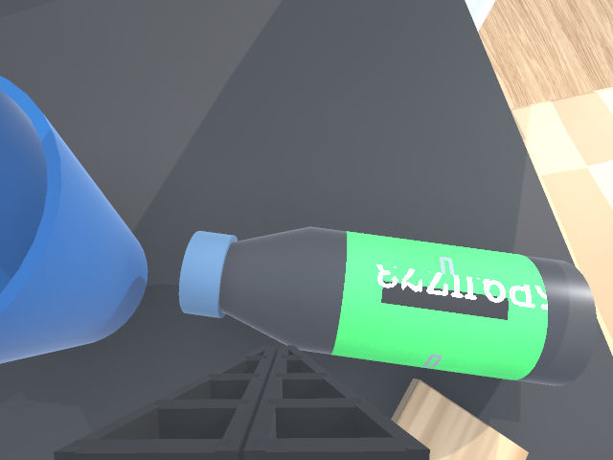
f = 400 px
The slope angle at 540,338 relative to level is 26°.
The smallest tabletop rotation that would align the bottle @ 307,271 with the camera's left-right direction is 8°.
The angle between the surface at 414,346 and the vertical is 42°.
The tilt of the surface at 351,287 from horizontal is 5°.
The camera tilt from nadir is 17°.
